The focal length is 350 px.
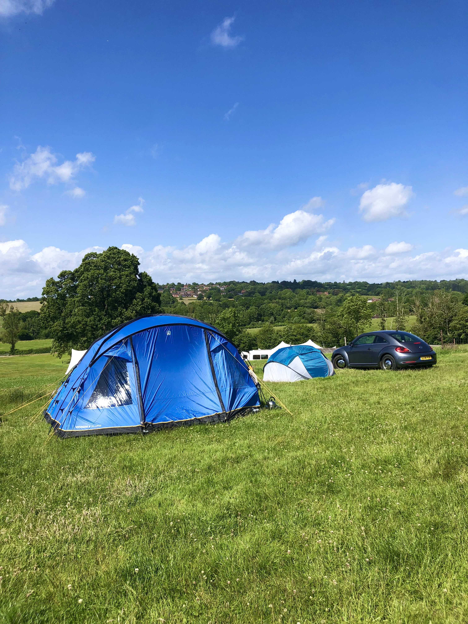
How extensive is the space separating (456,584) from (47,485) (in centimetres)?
503

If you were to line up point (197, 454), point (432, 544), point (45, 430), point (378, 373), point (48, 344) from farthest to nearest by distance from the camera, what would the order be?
point (48, 344), point (378, 373), point (45, 430), point (197, 454), point (432, 544)

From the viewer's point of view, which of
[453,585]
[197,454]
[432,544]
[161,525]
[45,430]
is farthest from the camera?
[45,430]

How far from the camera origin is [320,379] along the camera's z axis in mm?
13867

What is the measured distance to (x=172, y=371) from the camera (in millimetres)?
8539

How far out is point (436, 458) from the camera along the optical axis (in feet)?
17.0

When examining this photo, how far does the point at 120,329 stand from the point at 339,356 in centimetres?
1144

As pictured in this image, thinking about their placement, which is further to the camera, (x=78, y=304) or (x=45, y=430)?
(x=78, y=304)

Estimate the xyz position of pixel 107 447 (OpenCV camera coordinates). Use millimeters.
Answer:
(-2476, 2652, 6957)

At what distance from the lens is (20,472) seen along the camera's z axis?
573 cm

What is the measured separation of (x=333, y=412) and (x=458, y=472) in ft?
12.3

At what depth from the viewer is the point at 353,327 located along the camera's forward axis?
74.4 metres

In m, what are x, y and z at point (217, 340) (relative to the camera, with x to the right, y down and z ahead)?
(-0.44, 0.74, 9.23)

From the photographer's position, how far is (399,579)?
2939mm

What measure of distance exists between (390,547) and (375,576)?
452 millimetres

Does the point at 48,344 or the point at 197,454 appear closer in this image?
the point at 197,454

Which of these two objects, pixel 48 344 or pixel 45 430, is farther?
pixel 48 344

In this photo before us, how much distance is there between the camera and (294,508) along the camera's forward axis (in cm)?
412

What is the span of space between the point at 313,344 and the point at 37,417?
30.6m

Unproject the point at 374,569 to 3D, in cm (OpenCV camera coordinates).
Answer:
(121, 222, 305)

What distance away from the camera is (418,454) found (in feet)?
17.9

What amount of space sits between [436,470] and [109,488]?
4.50 metres

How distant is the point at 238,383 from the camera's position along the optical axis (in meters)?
9.23
